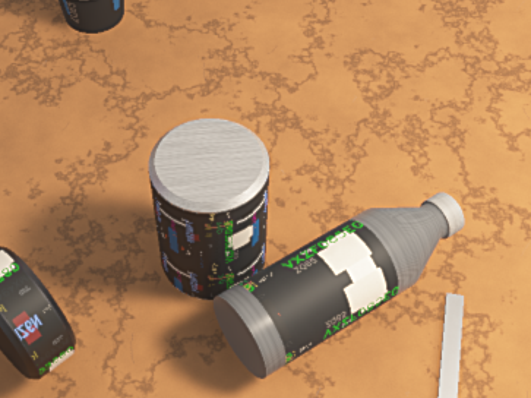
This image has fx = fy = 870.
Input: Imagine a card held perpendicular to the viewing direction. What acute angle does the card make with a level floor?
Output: 37 deg.
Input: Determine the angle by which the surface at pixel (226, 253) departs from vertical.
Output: 0 deg.
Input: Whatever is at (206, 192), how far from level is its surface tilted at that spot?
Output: 0 deg.
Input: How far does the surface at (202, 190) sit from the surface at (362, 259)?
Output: 11 centimeters.
